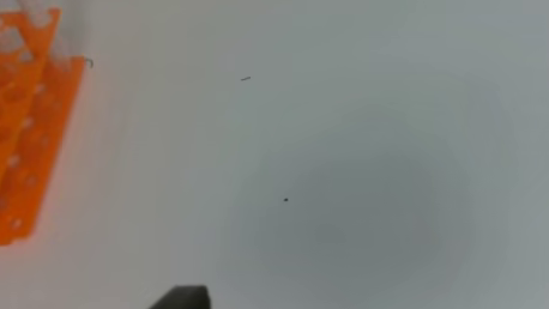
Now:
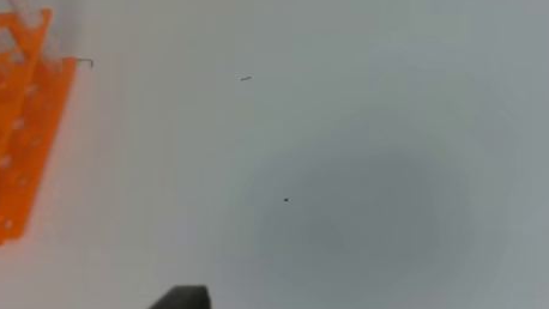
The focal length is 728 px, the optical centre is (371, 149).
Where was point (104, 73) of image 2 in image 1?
[111, 72]
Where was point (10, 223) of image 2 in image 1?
[18, 222]
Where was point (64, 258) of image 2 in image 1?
[72, 255]
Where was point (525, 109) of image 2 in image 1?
[526, 109]
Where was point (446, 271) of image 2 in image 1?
[448, 268]
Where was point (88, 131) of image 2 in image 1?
[95, 129]
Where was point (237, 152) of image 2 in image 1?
[242, 151]
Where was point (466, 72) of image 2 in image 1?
[468, 72]
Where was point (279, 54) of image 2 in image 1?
[283, 53]
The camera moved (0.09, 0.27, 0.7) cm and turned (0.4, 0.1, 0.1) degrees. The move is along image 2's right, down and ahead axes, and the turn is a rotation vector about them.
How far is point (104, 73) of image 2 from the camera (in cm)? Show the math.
In image 1: (111, 72)
Lens distortion: small
With the camera's turn undone = (111, 72) rotated by (-0.4, -0.1, -0.1) degrees = (110, 78)
Disparity in x = 110 - 104 = 6 px, too small to triangulate
Depth ~ 55.4 cm
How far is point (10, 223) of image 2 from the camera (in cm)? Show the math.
In image 1: (18, 222)
Lens distortion: small
With the camera's turn undone = (18, 222) rotated by (-0.4, -0.1, -0.1) degrees = (16, 228)
Disparity in x = 16 - 10 = 6 px, too small to triangulate
Depth ~ 45.9 cm
